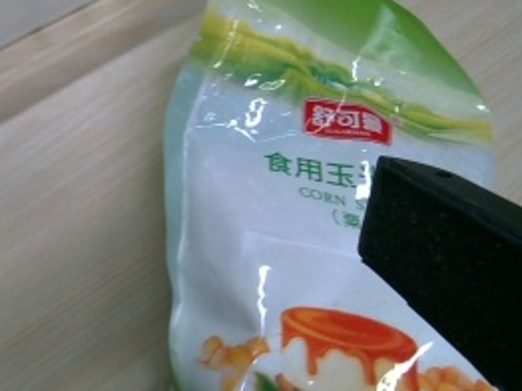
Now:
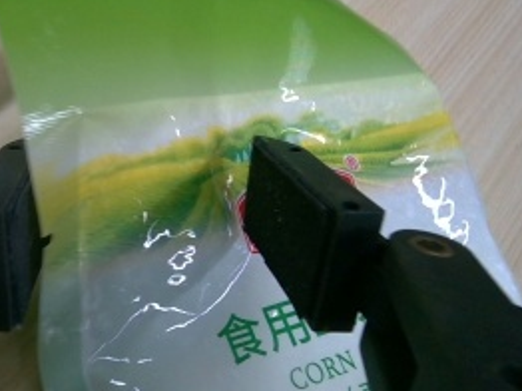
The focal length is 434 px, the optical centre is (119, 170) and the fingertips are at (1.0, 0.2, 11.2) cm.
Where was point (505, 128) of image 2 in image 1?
[510, 123]
